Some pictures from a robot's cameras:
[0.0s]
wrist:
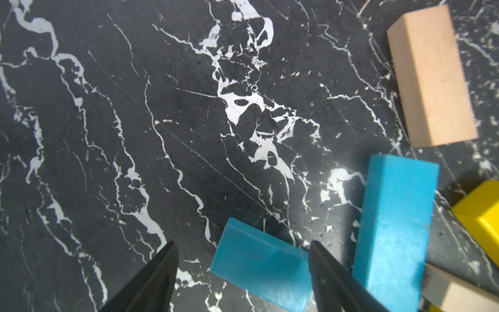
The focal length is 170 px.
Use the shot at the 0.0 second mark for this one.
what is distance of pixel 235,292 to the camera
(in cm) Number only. 11.8
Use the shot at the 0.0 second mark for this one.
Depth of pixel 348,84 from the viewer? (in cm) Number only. 11.8
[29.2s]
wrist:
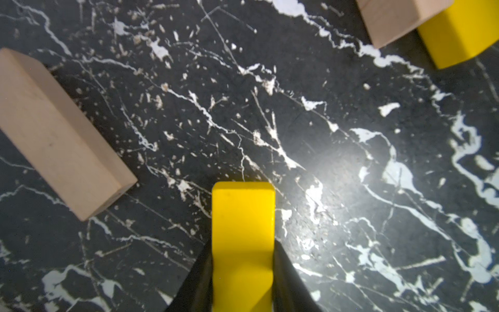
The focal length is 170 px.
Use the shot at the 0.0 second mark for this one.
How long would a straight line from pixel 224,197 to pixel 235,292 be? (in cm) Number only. 6.0
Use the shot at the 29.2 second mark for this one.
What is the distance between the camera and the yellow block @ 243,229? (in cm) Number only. 7.8
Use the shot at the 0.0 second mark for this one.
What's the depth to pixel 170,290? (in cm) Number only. 8.2
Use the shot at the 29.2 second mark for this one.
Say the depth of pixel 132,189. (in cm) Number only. 9.3
